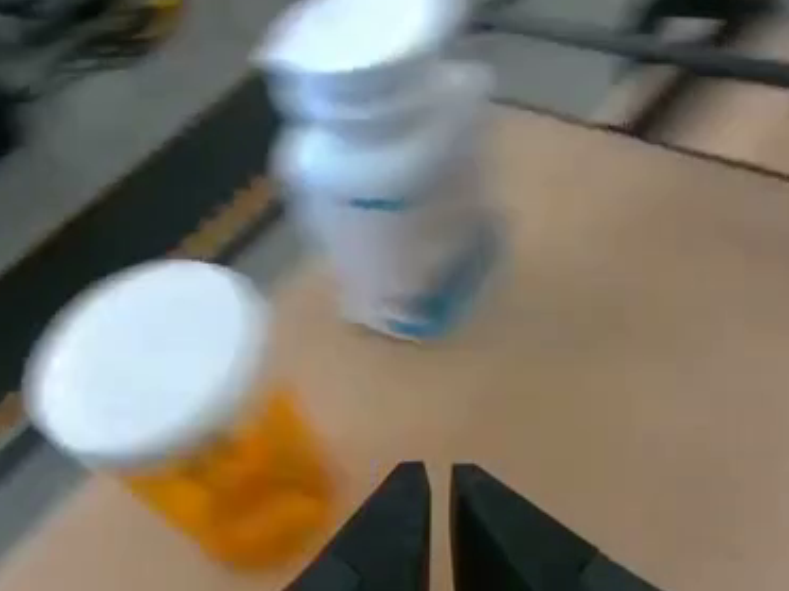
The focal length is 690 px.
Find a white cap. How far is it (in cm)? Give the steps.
Pixel: (149, 351)
Opposite edges: (39, 428), (260, 296)
Apparent span = √((260 - 39)² + (428 - 296)²) = 257 px
Real span ≈ 4.7 cm
Distance = focal length · real span / apparent span = 690 · 4.7 / 257 = 12.6 cm
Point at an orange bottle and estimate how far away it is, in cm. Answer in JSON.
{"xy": [154, 398], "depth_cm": 12.1}
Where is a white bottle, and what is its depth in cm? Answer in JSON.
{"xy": [381, 103], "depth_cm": 14.2}
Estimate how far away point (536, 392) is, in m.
0.182
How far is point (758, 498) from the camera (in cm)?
15.4
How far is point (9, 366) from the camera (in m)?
1.663
